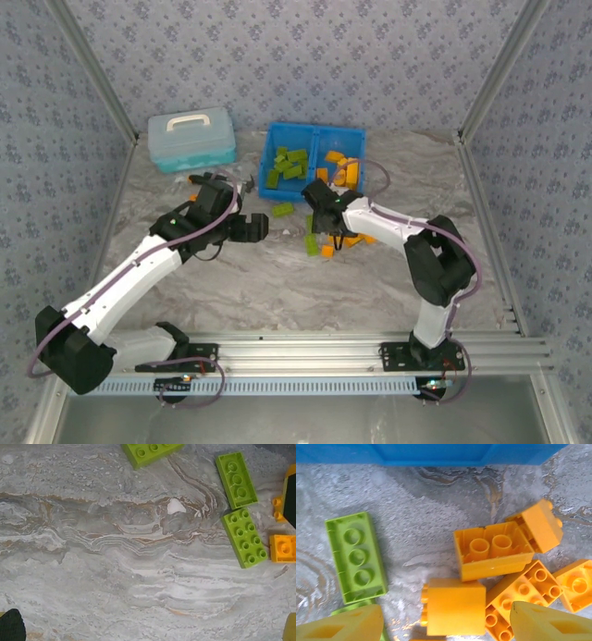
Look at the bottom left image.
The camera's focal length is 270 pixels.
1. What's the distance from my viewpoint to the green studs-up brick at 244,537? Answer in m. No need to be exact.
Roughly 0.31 meters from the viewpoint.
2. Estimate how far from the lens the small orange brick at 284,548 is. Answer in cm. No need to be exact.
Around 32 centimeters.
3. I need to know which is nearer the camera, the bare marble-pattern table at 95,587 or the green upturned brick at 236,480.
I'd say the bare marble-pattern table.
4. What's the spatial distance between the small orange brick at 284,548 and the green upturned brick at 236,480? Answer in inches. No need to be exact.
Estimated: 4 inches.
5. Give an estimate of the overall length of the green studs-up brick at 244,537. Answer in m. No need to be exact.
Around 0.06 meters long.
